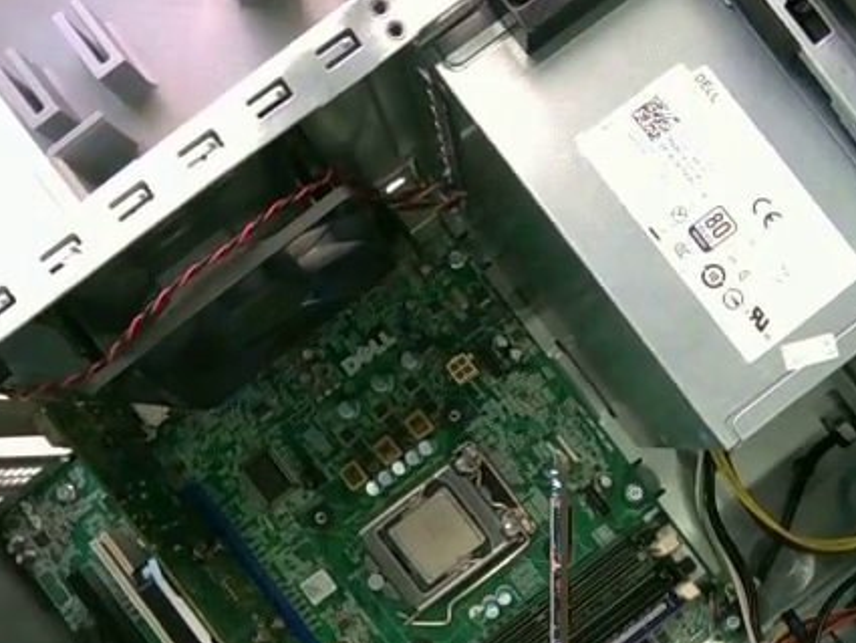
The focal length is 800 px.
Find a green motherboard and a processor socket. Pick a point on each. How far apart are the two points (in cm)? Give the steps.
Green motherboard: pixel (343, 517), depth: about 35.6 cm
Processor socket: pixel (460, 527), depth: about 35.3 cm
Gap in the image plane: about 5.2 cm
Depth gap = 35.6 - 35.3 = 0.3 cm
Total distance = sqrt(gap in the image plane^2 + depth gap^2) = sqrt(5.2^2 + 0.3^2) = 5.2 cm
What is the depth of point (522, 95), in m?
0.220
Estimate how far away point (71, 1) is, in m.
0.368
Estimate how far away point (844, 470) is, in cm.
36.8
